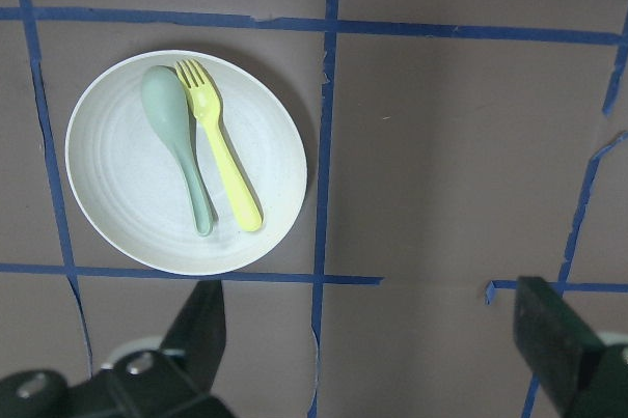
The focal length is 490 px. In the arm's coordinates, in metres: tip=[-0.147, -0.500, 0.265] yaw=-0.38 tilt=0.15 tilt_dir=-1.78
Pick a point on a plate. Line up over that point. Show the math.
Plate: at (125, 177)
Going straight down, the gripper lands at: (345, 107)
Error right in the image ≈ -0.196 m
Error up in the image ≈ -0.059 m
Image right, in the arm's axes = (cos(yaw), sin(yaw)) = (cos(-0.38), sin(-0.38)) = (0.929, -0.371)
Image up, in the arm's axes = (-sin(yaw), cos(yaw)) = (0.371, 0.929)
Move = error right × image right + error up × image up = -0.196 × (0.929, -0.371) + (-0.059) × (0.371, 0.929) = (-0.204, 0.018) m
New position = tip + move = (-0.147, -0.500) + (-0.204, 0.018) = (-0.351, -0.482) m
Length of the move = √((-0.204)² + 0.018²) = 0.205 m
Lined up already (within 0.02 m)? 0.205 ≥ 0.02, so no
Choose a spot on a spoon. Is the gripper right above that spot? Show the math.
Spoon: at (162, 92)
Going straight down, the gripper lands at: (345, 107)
Error right in the image ≈ -0.145 m
Error up in the image ≈ 0.021 m
Image right, in the arm's axes = (cos(yaw), sin(yaw)) = (cos(-0.38), sin(-0.38)) = (0.929, -0.371)
Image up, in the arm's axes = (-sin(yaw), cos(yaw)) = (0.371, 0.929)
Move = error right × image right + error up × image up = -0.145 × (0.929, -0.371) + 0.021 × (0.371, 0.929) = (-0.127, 0.073) m
New position = tip + move = (-0.147, -0.500) + (-0.127, 0.073) = (-0.274, -0.427) m
Length of the move = √((-0.127)² + 0.073²) = 0.146 m
Lined up (within 0.02 m)? 0.146 ≥ 0.02, so no
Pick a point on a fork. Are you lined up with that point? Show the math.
Fork: at (203, 100)
Going straight down, the gripper lands at: (345, 107)
Error right in the image ≈ -0.116 m
Error up in the image ≈ 0.011 m
Image right, in the arm's axes = (cos(yaw), sin(yaw)) = (cos(-0.38), sin(-0.38)) = (0.929, -0.371)
Image up, in the arm's axes = (-sin(yaw), cos(yaw)) = (0.371, 0.929)
Move = error right × image right + error up × image up = -0.116 × (0.929, -0.371) + 0.011 × (0.371, 0.929) = (-0.104, 0.053) m
New position = tip + move = (-0.147, -0.500) + (-0.104, 0.053) = (-0.251, -0.447) m
Length of the move = √((-0.104)² + 0.053²) = 0.117 m
Lined up (within 0.02 m)? 0.117 ≥ 0.02, so no
